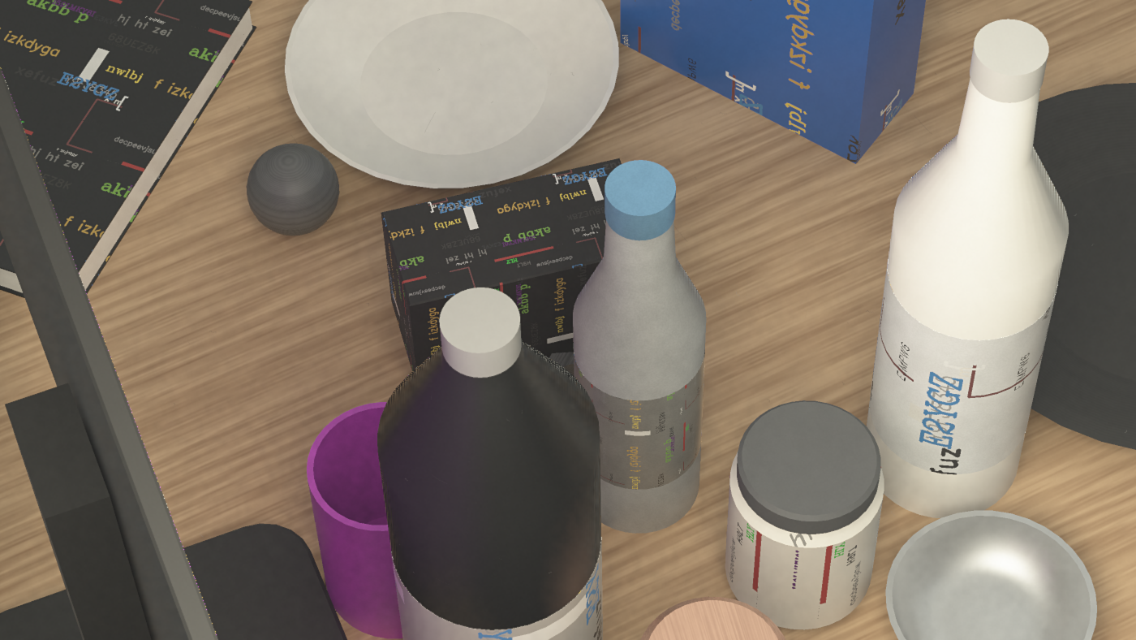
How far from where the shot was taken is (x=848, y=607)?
1281 millimetres

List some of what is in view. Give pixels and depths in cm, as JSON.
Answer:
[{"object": "bottle", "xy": [970, 292], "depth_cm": 117.5}]

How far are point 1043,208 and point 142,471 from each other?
47.6 cm

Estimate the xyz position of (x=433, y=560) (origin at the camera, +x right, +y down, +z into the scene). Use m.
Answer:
(-0.053, 0.095, 1.083)

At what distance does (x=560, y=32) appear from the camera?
149.6 centimetres

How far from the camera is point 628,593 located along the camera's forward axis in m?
1.303

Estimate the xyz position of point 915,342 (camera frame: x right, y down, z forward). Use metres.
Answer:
(0.155, 0.010, 1.221)

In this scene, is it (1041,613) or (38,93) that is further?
(38,93)

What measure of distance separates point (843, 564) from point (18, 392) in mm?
430

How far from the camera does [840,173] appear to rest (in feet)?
4.755

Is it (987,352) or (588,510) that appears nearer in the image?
(588,510)

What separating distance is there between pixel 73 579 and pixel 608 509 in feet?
1.117

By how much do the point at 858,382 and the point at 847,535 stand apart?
0.162m

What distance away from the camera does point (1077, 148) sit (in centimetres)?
144.3

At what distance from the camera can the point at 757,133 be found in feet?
4.810

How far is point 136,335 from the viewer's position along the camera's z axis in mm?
1396

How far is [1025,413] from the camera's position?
4.197 ft

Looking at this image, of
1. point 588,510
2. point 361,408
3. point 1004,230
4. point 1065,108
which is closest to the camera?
point 588,510
